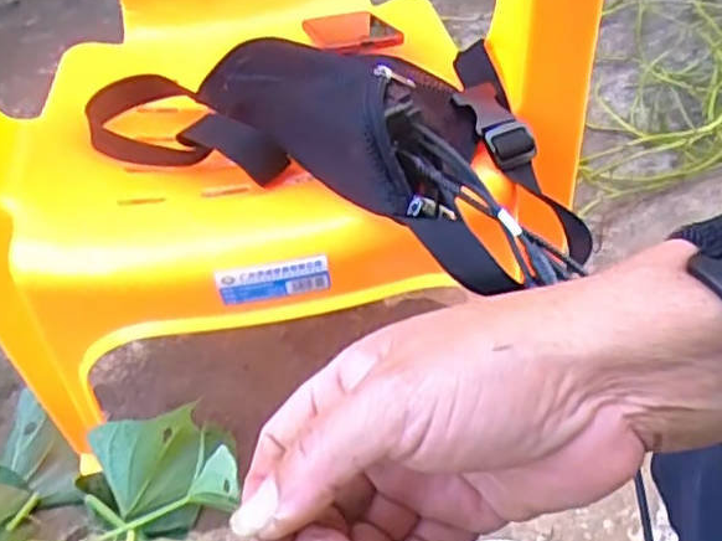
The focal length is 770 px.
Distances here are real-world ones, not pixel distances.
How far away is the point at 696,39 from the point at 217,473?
1.03 meters

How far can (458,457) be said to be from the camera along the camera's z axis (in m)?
0.20

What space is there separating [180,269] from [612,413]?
0.40 meters

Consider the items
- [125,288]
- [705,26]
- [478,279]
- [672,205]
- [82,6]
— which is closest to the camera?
[478,279]

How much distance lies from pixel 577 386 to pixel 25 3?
1643 millimetres

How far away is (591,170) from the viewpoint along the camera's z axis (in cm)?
96.1

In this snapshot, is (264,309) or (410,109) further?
(264,309)

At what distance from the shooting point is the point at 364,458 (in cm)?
20.7

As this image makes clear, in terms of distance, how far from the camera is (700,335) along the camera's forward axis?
0.20 m

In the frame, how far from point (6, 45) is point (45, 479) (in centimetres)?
97.5

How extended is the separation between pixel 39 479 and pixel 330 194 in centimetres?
45.5

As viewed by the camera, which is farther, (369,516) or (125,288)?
(125,288)

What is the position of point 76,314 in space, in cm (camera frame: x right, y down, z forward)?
(-21.0, 3.2, 58.0)

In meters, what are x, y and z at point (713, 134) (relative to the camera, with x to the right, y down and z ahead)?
(0.465, -0.179, 1.004)

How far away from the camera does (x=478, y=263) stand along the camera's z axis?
0.49 meters

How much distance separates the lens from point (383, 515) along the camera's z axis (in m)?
0.25

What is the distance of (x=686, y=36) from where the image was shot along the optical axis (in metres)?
1.20

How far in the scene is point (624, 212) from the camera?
0.96 metres

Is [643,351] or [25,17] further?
[25,17]

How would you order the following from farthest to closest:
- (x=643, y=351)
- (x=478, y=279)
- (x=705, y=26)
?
(x=705, y=26) → (x=478, y=279) → (x=643, y=351)

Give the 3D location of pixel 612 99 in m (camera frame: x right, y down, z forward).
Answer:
(0.376, -0.255, 1.144)

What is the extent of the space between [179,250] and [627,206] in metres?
0.63

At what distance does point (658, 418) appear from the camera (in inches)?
8.17
